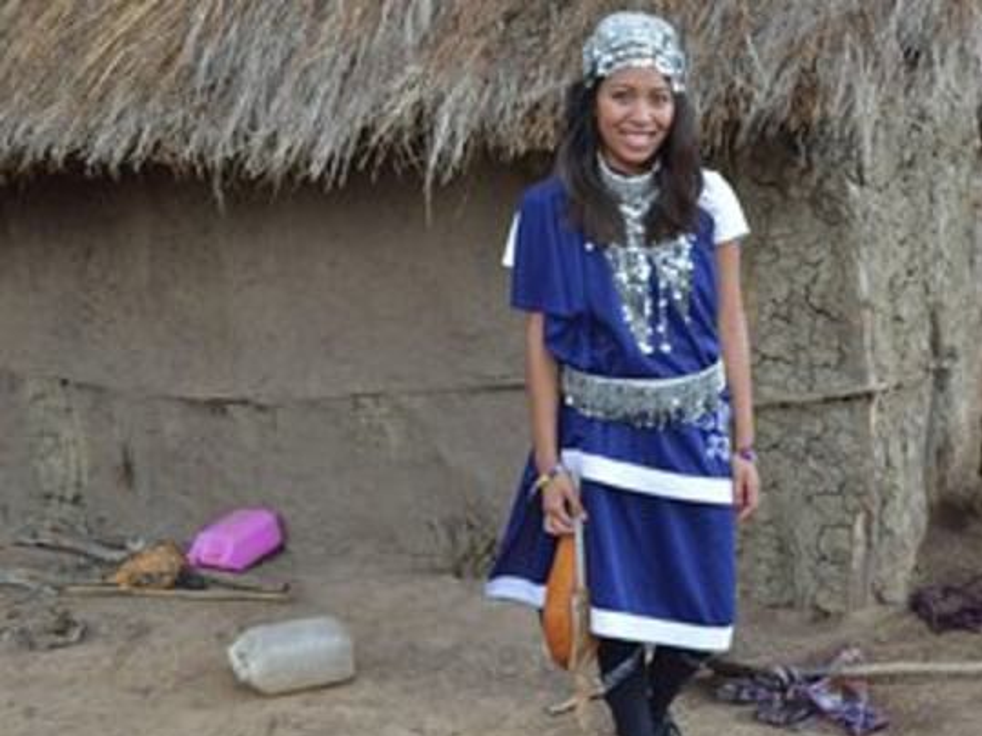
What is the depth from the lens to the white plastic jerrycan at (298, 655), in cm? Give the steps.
Edge pixels: (229, 666), (354, 643)
Actual size across the view ≈ 34.0 cm
Apparent size = √((354 − 229)² + (666 − 643)²) = 127 px
Focal length ≈ 1480 px
Depth = focal length × actual size / apparent size = 1480 × 34.0 / 127 = 396.2 cm
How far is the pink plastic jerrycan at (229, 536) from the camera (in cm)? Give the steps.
Edge pixels: (190, 564), (281, 518)
Actual size across the view ≈ 33.9 cm
Apparent size = √((281 − 190)² + (564 − 518)²) = 102 px
Depth = focal length × actual size / apparent size = 1480 × 33.9 / 102 = 491.9 cm
